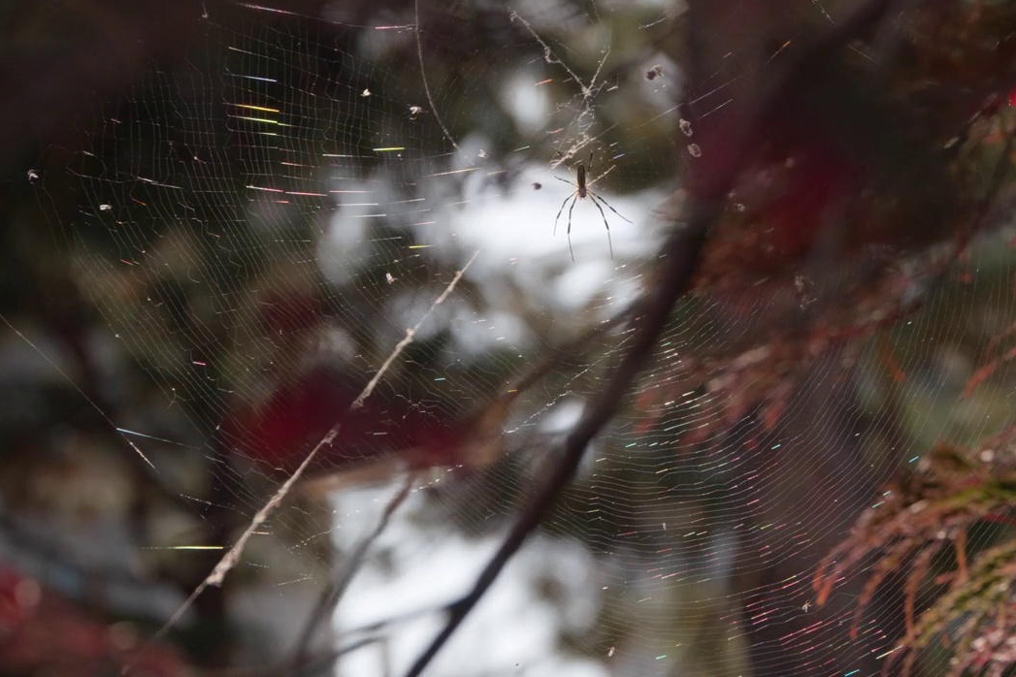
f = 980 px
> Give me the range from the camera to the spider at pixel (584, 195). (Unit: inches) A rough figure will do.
24
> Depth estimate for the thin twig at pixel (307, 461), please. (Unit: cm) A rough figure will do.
56
